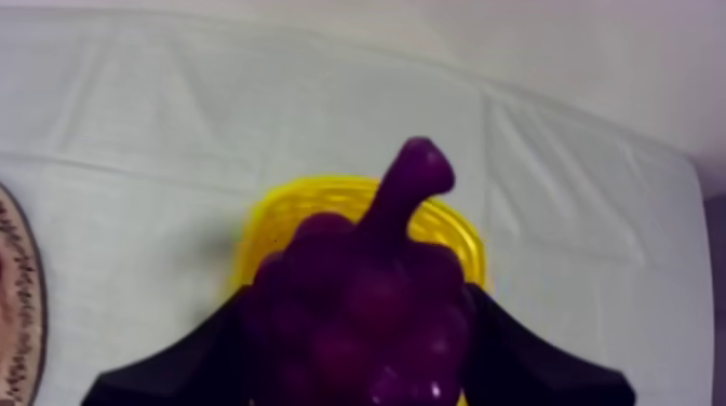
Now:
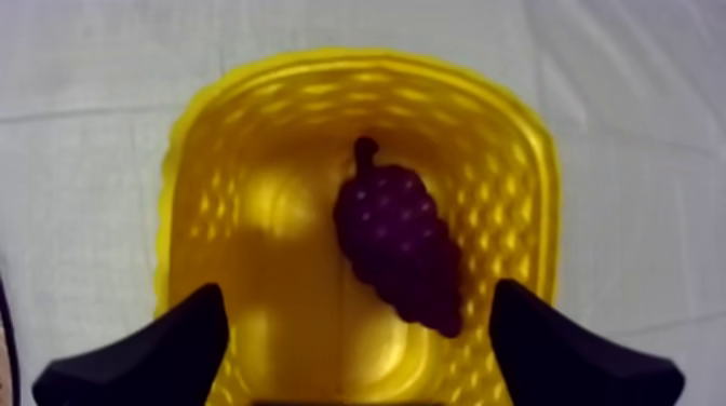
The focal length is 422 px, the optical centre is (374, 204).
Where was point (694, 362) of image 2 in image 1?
out of view
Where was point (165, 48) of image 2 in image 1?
[218, 142]
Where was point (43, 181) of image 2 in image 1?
[102, 222]
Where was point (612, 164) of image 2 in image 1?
[537, 267]
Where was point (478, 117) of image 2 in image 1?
[437, 227]
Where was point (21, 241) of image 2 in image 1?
[73, 264]
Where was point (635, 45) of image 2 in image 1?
[568, 176]
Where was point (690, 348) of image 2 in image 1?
out of view
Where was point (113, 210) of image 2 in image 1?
[162, 256]
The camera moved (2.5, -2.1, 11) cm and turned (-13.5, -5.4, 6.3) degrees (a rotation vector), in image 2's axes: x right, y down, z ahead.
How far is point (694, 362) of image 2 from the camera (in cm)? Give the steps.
In image 1: out of view, so can't triangulate
Estimated depth ≈ 31.4 cm
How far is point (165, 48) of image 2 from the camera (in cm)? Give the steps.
In image 1: (218, 142)
Lens distortion: too large to triangulate
Estimated depth ≈ 25.7 cm
